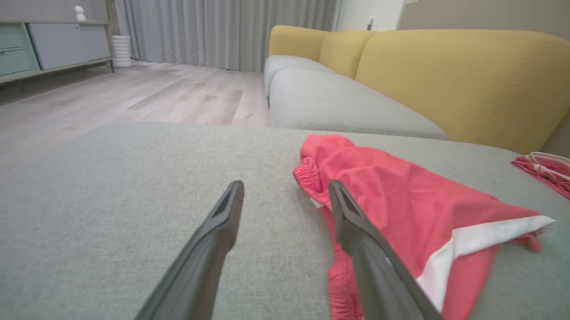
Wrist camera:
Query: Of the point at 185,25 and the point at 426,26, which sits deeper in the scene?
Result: point at 185,25
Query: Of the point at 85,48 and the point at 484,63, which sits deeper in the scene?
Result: point at 85,48
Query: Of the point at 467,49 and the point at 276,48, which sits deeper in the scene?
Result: point at 276,48
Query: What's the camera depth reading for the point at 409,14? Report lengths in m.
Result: 1.52
